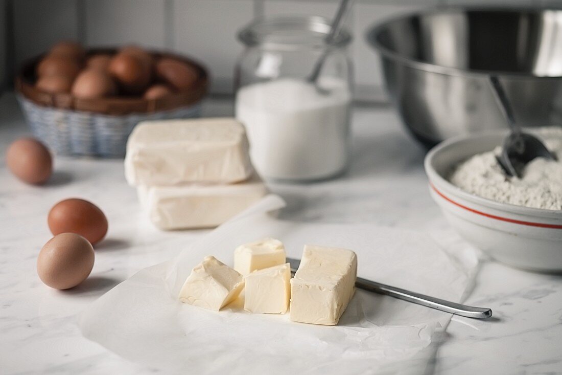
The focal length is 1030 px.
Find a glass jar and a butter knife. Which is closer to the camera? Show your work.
Glass jar: pixel (294, 100), depth: about 106.3 cm
Butter knife: pixel (415, 296), depth: about 86.4 cm
Comparison: 86.4 < 106.3
Answer: butter knife
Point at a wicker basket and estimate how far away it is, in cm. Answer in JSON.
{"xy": [98, 114], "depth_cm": 109.2}
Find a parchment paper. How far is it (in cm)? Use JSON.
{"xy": [276, 336], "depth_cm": 82.0}
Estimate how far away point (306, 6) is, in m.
1.29
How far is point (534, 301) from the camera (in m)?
0.88
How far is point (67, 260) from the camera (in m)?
0.86
